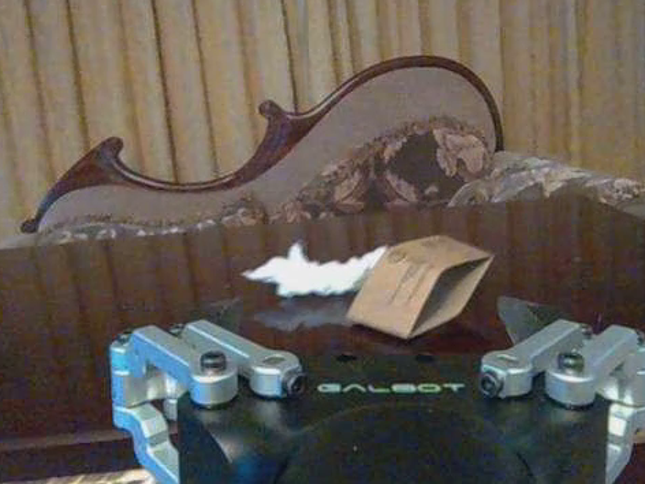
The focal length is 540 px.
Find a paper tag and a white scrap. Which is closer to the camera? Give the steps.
Paper tag: pixel (424, 279), depth ≈ 37.3 cm
White scrap: pixel (295, 275), depth ≈ 45.0 cm
Depths: 37.3 < 45.0
Closer to the camera: paper tag
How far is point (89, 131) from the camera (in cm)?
234.5
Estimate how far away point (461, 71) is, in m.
1.876
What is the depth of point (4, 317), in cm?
45.9
